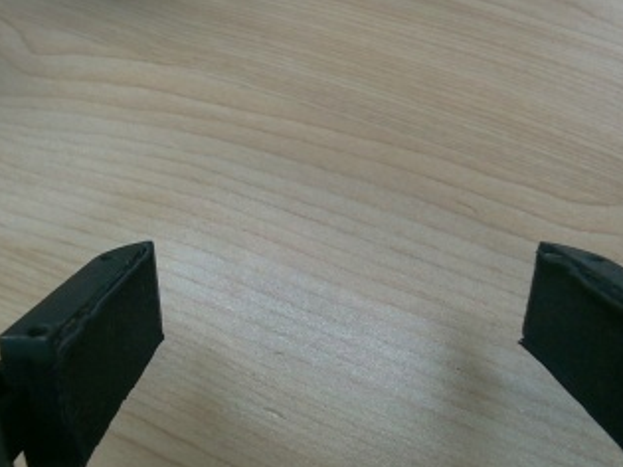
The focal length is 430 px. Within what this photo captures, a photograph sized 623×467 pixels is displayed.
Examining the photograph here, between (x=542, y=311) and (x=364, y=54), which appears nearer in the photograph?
(x=542, y=311)

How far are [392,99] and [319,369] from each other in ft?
0.32

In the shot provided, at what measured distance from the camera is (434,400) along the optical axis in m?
0.11

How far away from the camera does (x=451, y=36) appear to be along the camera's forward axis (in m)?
0.17

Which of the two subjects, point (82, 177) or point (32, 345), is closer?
point (32, 345)

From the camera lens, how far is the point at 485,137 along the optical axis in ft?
0.48

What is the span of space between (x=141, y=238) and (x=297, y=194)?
0.05 metres

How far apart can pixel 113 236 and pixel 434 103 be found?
0.385ft

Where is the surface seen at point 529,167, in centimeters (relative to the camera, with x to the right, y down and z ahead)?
(7.1, -2.2, 14.1)

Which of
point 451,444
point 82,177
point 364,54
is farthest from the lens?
point 364,54

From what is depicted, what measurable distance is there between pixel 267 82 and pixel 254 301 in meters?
0.08

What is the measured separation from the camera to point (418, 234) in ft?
0.43

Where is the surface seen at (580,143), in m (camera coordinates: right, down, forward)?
(0.090, -0.030, 0.145)

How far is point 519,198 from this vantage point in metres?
0.14

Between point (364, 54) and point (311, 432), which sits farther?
point (364, 54)

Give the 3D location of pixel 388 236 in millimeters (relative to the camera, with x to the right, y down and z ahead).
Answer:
(23, 1, 132)

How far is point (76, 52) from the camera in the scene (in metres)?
0.17

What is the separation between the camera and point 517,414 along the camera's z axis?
0.359 feet

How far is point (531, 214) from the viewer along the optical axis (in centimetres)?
13.4

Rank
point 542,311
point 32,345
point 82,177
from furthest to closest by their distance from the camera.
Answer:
point 82,177 → point 542,311 → point 32,345

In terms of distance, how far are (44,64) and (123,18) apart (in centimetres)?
3.7

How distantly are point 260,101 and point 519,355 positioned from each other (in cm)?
11.7

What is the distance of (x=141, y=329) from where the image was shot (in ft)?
0.27
